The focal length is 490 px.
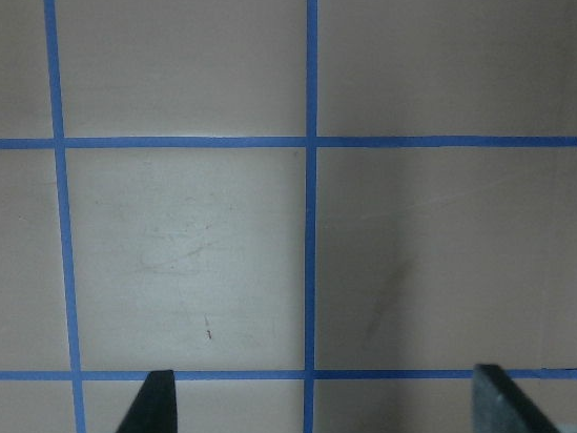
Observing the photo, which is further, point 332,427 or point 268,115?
point 332,427

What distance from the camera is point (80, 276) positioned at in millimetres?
485

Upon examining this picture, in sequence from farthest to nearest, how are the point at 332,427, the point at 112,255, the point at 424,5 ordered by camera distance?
1. the point at 332,427
2. the point at 112,255
3. the point at 424,5

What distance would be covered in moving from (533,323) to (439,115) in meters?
0.23

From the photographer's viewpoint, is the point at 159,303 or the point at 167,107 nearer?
the point at 167,107

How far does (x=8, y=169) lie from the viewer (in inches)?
18.25

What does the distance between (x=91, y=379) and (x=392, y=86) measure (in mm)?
422

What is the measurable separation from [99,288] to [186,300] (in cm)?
8.8

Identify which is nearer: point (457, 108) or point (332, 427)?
point (457, 108)

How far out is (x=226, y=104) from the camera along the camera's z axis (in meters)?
0.46

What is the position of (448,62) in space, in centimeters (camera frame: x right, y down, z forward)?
(14.8, -14.3, 44.9)

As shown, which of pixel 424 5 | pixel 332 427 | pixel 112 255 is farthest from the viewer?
pixel 332 427

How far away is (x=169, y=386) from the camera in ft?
0.46

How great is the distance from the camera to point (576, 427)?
20.56 inches

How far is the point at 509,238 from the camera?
0.48 meters

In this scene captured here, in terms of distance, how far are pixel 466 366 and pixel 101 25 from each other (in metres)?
0.49

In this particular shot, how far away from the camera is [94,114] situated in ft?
1.49

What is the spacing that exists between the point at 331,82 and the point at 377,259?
0.18 m

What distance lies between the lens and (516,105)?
0.46m

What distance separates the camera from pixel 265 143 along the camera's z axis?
462 mm

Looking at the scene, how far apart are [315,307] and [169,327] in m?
0.15

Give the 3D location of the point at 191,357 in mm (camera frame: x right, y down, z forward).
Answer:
(-99, 145, 503)

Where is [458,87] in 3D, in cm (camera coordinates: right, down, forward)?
(16.0, -12.1, 45.4)
